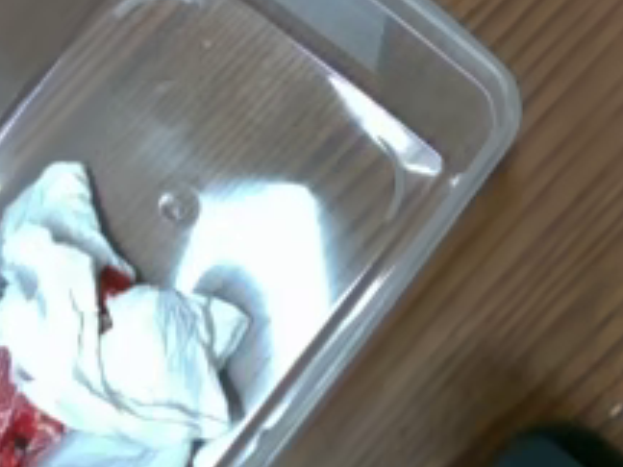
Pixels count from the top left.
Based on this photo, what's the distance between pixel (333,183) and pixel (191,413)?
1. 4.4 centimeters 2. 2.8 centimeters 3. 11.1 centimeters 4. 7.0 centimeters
3. 11.1 centimeters
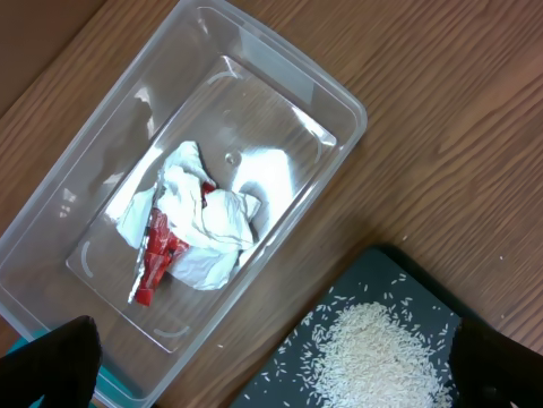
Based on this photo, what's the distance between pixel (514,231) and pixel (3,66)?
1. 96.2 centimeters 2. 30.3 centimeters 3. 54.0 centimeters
3. 54.0 centimeters
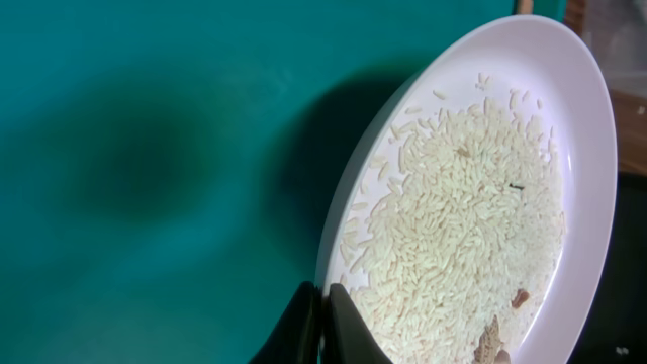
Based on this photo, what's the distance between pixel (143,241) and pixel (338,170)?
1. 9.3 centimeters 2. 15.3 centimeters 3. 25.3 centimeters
1. 9.3 centimeters
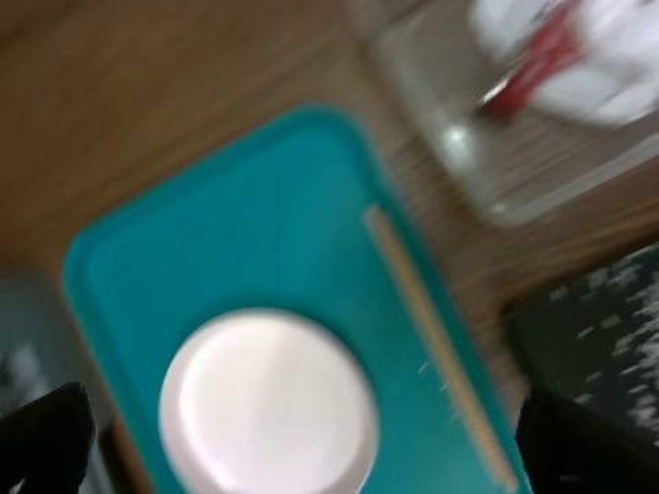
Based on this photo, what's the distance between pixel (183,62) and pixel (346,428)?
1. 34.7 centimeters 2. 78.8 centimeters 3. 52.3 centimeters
1. 34.7 centimeters
